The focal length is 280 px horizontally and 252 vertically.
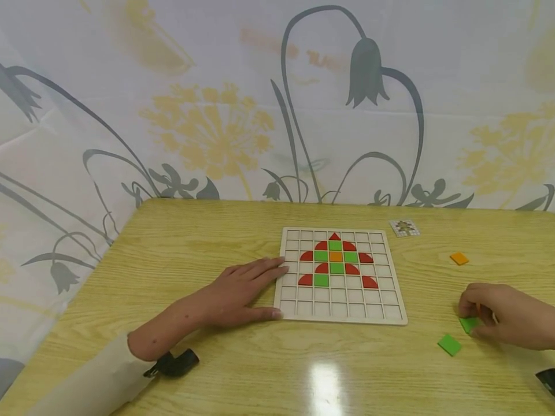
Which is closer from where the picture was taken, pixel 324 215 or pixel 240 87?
pixel 240 87

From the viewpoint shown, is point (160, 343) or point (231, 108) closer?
point (160, 343)

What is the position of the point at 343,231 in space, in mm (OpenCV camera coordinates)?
(145, 57, 603)

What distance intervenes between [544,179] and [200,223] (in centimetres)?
74.0

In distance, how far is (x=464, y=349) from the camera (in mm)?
413

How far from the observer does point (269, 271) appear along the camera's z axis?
1.663ft

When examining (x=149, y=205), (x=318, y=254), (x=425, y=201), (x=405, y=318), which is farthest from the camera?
(x=149, y=205)

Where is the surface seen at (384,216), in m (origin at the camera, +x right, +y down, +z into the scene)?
(0.251, 0.023, 0.640)

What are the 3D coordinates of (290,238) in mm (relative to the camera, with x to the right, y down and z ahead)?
(28, 72, 596)

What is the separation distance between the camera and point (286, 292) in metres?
0.502

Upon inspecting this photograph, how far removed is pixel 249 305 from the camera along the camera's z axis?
49.0 cm

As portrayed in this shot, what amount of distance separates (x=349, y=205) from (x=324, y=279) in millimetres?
238

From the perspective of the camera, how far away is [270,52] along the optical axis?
411 millimetres

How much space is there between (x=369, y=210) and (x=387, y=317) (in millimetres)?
287

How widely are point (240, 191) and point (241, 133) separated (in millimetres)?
182

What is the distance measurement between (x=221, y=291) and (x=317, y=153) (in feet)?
1.086

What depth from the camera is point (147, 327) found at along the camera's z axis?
0.385 m

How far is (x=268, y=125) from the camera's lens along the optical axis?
0.516 m

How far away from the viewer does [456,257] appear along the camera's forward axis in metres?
0.537

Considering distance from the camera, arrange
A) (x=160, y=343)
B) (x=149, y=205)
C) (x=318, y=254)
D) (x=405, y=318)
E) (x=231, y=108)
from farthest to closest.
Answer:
(x=149, y=205) → (x=318, y=254) → (x=231, y=108) → (x=405, y=318) → (x=160, y=343)

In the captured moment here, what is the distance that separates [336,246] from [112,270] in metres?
0.448

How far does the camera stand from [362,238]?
0.583 meters

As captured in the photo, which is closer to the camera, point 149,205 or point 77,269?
point 77,269
